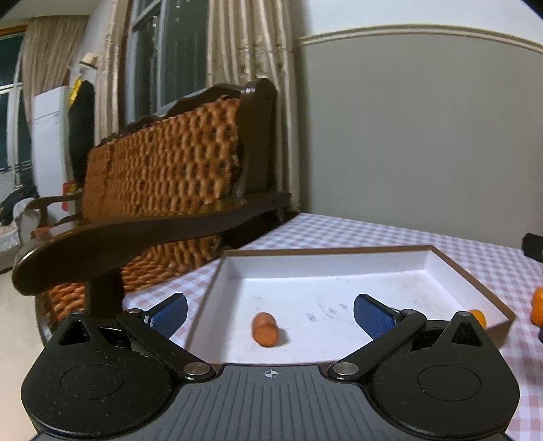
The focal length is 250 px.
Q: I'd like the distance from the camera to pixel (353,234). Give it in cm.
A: Approx. 55.0 cm
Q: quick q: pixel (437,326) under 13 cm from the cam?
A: Yep
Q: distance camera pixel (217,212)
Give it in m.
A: Approx. 0.498 m
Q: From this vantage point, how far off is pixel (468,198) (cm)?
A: Approx. 48.5 cm
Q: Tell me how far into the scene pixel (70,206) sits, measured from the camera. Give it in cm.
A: Approx. 171.0 cm
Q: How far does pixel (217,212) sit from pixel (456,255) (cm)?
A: Approx. 49.5 cm
